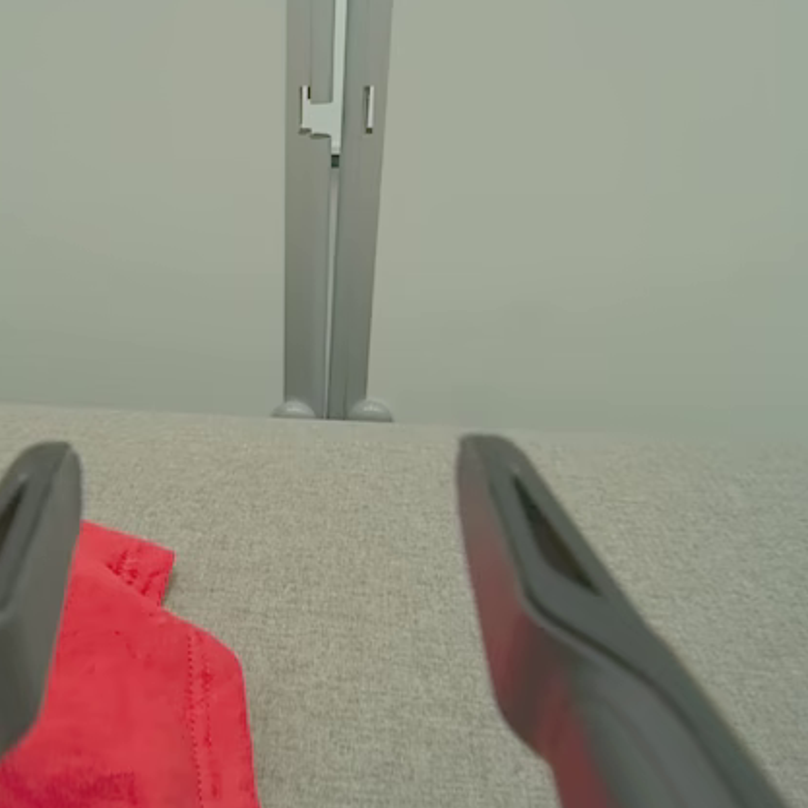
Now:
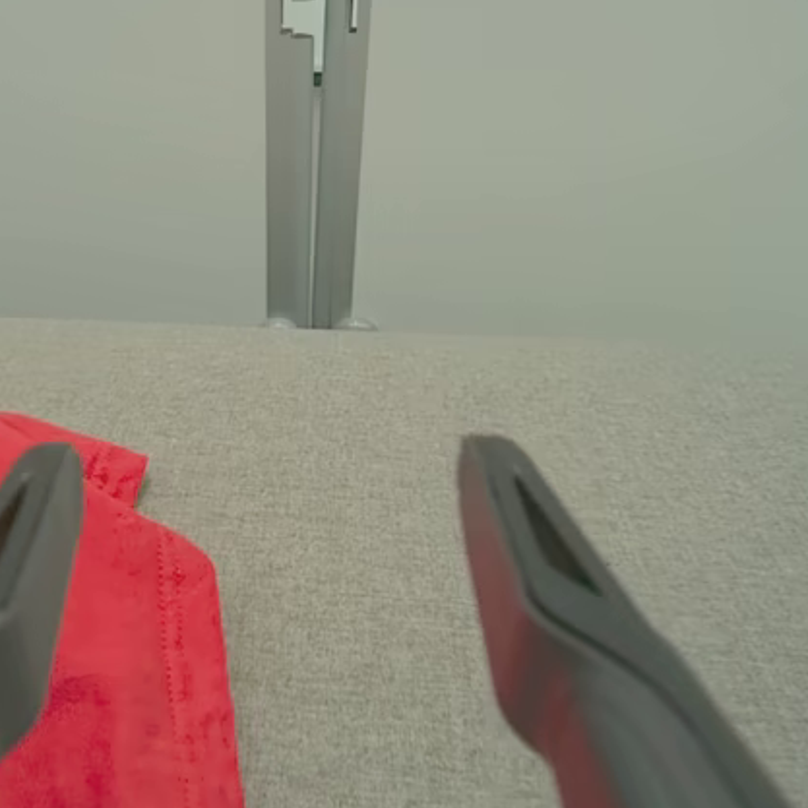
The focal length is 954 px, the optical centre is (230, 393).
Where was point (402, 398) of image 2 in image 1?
[418, 494]
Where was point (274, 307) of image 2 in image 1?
[292, 395]
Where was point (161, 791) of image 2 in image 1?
out of view
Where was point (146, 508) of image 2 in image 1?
[173, 604]
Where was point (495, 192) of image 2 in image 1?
[506, 284]
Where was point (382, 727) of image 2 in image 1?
out of view
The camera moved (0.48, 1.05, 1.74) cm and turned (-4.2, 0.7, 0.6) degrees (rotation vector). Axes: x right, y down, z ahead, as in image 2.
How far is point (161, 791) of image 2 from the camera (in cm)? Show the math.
Same point in image 1: out of view, so can't triangulate
Depth: about 21.4 cm
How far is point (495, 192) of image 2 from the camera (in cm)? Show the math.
Same point in image 1: (506, 284)
Lens distortion: small
Corrected for the turn = (506, 284) rotated by (4.2, -0.7, -0.6) degrees = (495, 210)
Shift in y = 210 - 192 = 18 px
Pixels from centre = 210 - 393 = -183 px
Depth = (focal length * move down - pixels from centre * move ahead) / shift = (954 * 1.05 - (-183) * 1.74) / 18 = (1001.7 - (-318.42)) / 18 = 1320.12 / 18 = 73.3 cm
